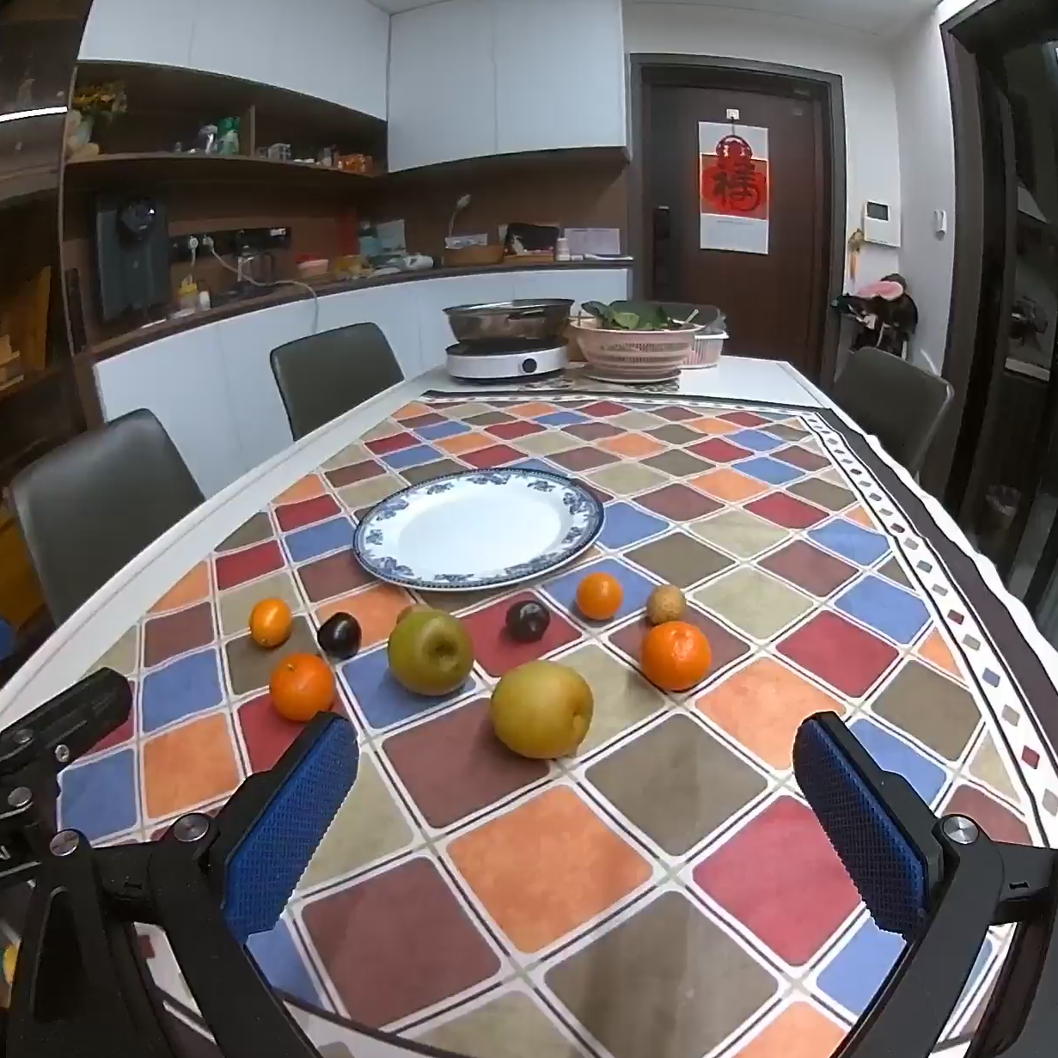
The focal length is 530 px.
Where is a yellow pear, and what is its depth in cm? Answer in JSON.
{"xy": [541, 707], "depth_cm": 23.3}
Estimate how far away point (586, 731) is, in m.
0.245
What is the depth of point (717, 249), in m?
2.102
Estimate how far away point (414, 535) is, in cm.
44.6
